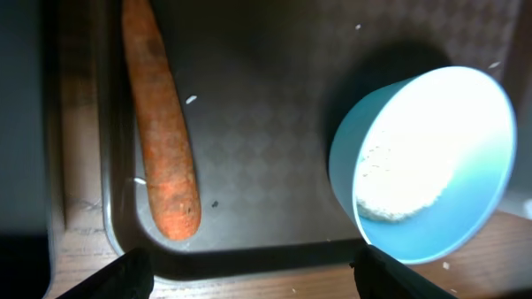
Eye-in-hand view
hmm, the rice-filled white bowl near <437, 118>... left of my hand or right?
right
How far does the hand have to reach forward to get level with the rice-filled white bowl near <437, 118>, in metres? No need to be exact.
0.12 m
